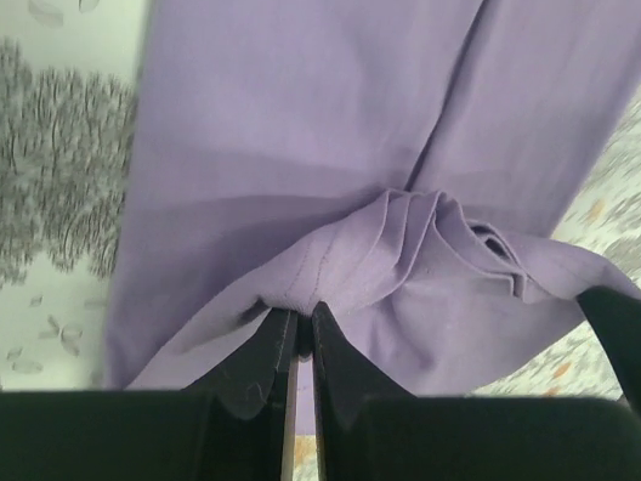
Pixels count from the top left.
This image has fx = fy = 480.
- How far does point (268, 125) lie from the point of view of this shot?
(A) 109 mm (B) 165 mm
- (B) 165 mm
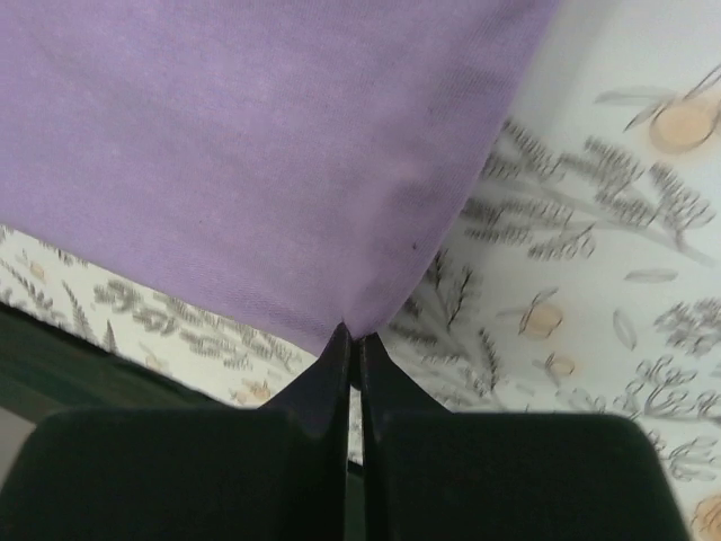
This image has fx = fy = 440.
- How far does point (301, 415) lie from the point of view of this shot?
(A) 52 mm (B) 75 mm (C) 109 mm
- (B) 75 mm
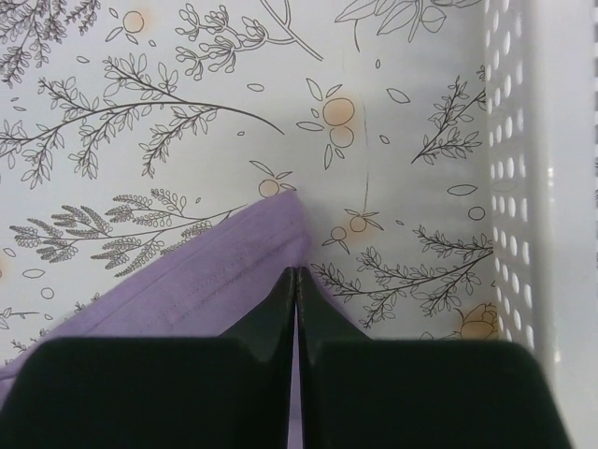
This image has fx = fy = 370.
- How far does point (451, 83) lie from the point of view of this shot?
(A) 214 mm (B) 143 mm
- (B) 143 mm
